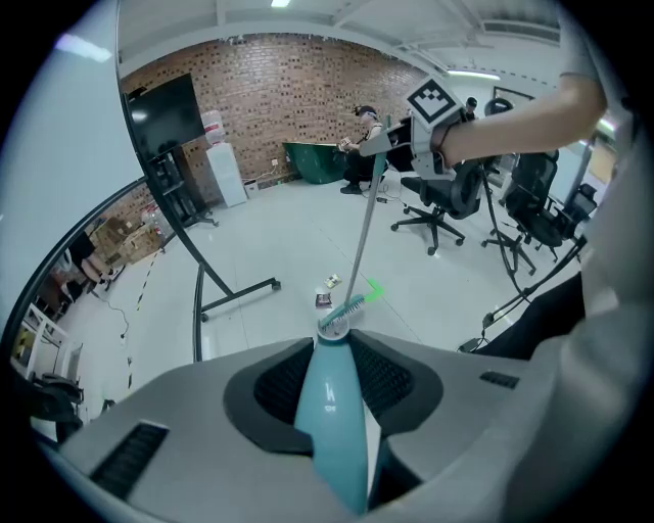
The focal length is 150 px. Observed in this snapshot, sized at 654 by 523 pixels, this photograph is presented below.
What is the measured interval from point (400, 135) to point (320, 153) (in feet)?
6.694

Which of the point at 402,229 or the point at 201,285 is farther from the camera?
the point at 402,229

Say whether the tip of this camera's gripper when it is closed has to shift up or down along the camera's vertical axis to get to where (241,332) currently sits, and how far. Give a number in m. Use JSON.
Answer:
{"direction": "down", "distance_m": 0.356}

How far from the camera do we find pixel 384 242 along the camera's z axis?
1.188m

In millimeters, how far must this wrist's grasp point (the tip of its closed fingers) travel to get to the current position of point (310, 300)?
788

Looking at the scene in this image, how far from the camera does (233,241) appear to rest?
1.322 metres

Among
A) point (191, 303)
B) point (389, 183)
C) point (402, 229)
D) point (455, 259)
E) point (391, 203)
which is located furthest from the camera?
point (389, 183)

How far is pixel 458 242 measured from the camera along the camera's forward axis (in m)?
1.100

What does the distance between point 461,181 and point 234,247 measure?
5.837ft

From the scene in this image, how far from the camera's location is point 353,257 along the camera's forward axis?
1091mm

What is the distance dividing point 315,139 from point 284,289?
249.1cm

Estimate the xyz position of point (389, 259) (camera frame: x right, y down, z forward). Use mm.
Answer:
(445, 8, 1057)

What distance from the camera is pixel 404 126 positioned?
18.6 centimetres

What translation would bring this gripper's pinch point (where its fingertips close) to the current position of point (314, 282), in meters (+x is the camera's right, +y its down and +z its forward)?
(-0.095, 0.096, 0.849)

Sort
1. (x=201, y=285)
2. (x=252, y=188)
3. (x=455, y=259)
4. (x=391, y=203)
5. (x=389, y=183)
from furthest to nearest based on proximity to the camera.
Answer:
(x=389, y=183) > (x=252, y=188) > (x=391, y=203) > (x=455, y=259) > (x=201, y=285)

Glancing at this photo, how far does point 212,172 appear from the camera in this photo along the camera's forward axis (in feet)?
5.639

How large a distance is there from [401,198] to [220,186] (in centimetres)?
233.2

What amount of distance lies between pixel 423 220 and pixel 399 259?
0.470 metres

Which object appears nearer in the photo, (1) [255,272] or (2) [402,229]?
(1) [255,272]

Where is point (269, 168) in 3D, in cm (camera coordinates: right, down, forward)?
(-92.3, -143.4, 212.2)

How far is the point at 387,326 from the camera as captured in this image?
72.9 centimetres

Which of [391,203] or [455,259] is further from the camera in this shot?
[391,203]

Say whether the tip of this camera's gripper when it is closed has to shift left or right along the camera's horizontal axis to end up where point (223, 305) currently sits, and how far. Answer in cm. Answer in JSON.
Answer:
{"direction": "left", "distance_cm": 68.1}

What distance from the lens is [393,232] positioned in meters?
1.277

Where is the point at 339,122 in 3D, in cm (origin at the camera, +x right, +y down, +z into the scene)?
(20.3, -234.6, 210.2)

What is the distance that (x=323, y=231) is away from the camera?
133.4cm

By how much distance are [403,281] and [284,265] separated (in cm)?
81.5
